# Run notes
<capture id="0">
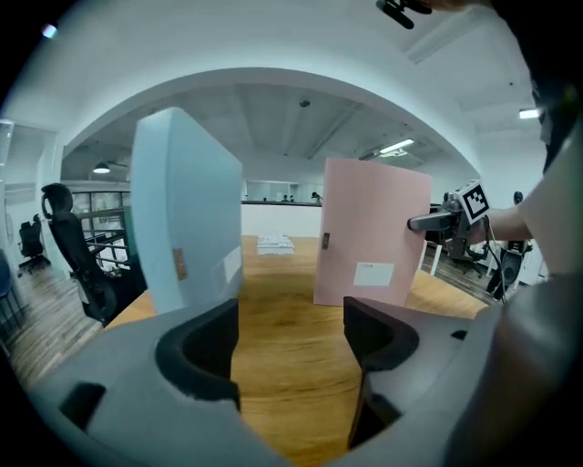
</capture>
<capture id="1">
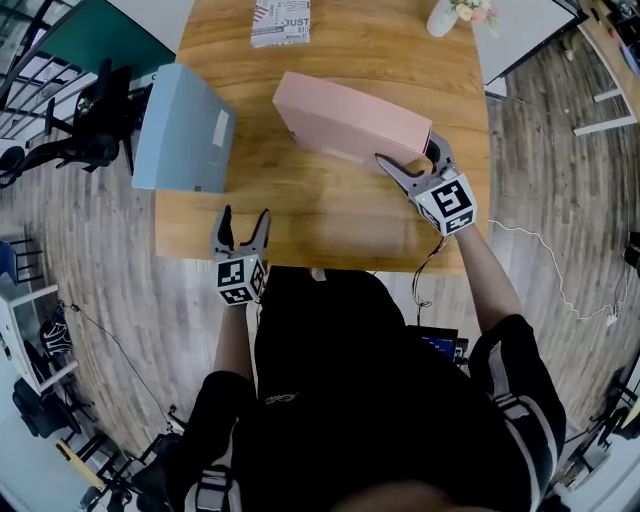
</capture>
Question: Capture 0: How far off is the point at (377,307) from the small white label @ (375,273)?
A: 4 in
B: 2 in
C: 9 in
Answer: C: 9 in

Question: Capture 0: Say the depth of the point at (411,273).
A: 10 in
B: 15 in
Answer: A: 10 in

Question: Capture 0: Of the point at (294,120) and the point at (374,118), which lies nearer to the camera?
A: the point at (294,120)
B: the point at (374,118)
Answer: B: the point at (374,118)

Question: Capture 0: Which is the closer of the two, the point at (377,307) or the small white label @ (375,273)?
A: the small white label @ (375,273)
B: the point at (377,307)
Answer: B: the point at (377,307)

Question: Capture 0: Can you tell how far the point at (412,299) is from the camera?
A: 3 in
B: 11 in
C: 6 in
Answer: B: 11 in

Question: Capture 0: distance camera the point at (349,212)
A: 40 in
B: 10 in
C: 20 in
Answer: B: 10 in

